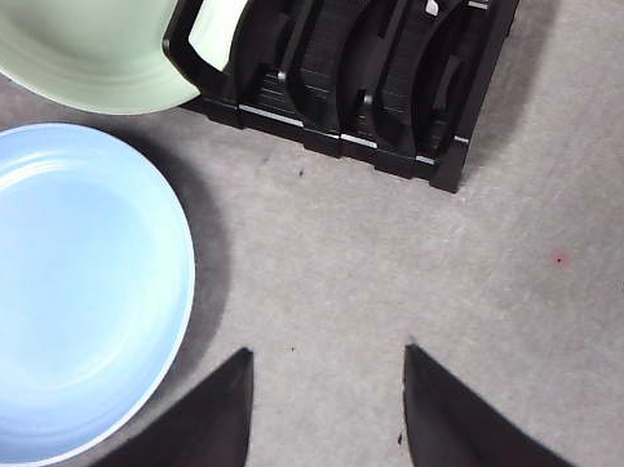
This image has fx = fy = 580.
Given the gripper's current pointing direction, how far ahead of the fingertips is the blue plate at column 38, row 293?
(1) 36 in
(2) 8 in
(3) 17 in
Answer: 2
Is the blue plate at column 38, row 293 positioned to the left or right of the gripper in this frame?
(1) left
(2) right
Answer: 1
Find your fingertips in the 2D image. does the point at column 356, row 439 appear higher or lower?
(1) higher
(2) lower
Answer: 2
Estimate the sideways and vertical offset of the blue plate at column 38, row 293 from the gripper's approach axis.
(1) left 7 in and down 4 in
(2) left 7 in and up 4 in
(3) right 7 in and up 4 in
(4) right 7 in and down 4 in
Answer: 1
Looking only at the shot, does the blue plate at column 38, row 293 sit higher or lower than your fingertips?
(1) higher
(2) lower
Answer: 1
